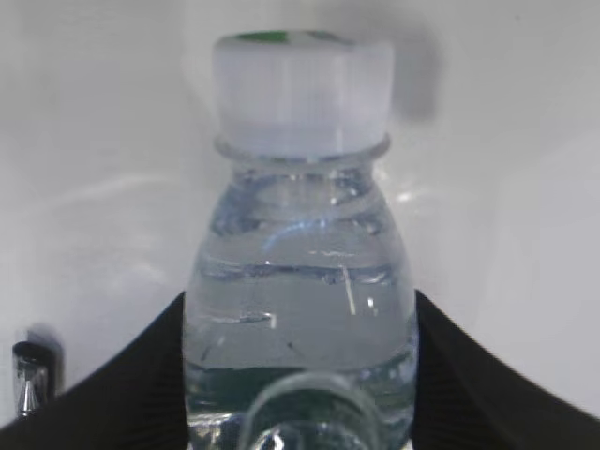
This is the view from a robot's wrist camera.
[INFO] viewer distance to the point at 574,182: 156 millimeters.
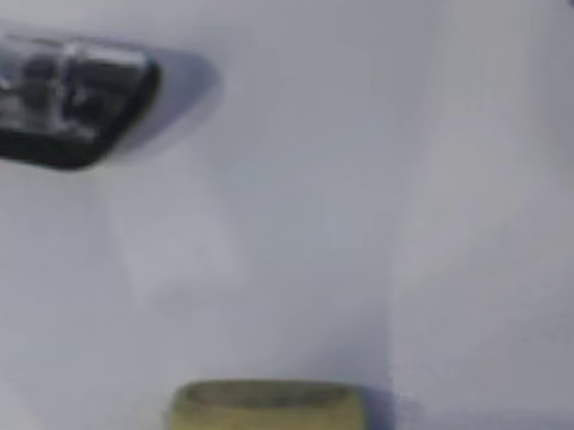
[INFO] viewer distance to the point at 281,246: 106 millimeters.
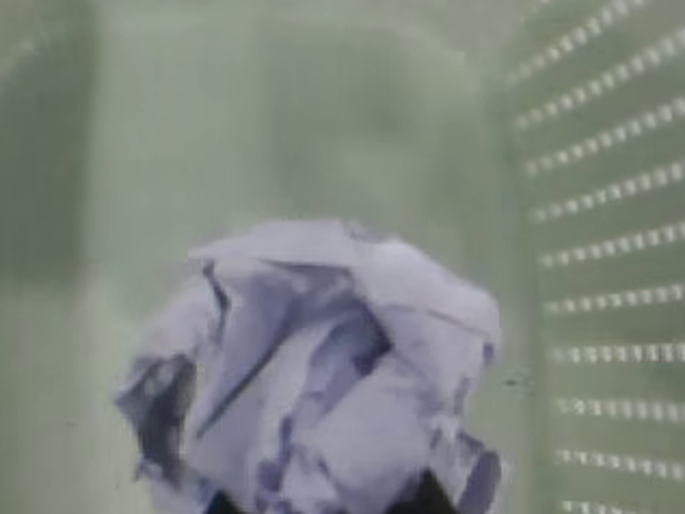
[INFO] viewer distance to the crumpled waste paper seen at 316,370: 107 millimeters.
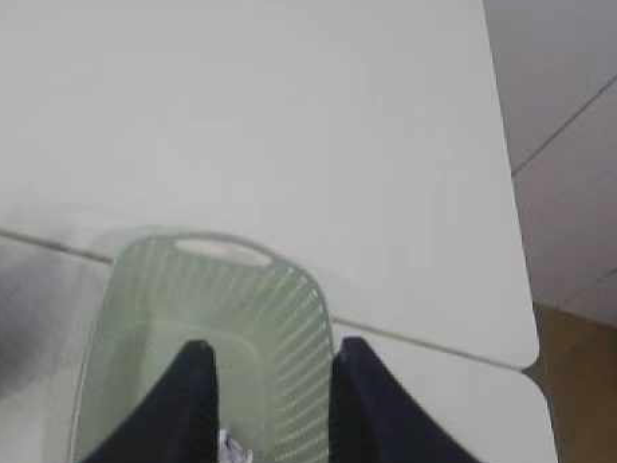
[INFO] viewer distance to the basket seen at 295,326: 479 millimeters.
